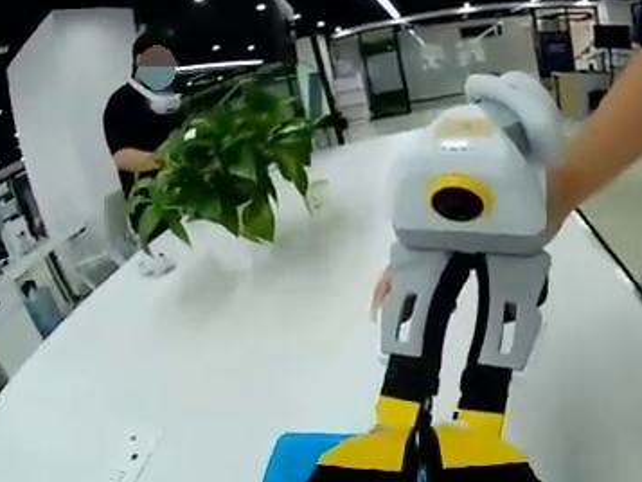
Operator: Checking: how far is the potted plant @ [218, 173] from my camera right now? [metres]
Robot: 0.61
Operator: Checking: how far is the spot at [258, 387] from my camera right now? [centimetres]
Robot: 42
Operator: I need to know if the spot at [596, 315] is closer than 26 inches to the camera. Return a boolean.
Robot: True
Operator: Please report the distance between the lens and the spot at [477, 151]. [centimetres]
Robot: 14
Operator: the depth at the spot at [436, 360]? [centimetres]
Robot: 17
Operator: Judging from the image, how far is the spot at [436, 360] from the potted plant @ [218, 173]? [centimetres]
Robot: 52
